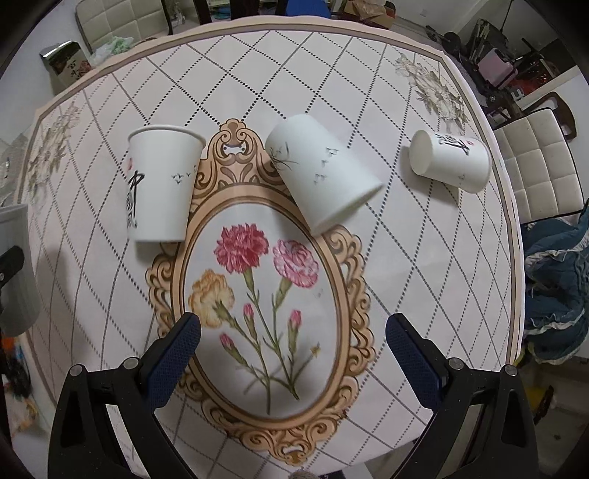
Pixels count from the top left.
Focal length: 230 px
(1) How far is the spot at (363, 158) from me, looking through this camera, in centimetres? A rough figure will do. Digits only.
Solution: 22
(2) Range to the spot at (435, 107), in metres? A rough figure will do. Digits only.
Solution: 0.25
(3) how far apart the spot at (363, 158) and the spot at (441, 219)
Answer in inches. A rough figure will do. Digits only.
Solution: 5
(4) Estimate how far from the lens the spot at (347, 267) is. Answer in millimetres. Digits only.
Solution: 211
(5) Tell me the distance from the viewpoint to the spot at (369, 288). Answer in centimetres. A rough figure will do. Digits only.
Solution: 21
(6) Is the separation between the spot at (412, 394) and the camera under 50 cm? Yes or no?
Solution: yes
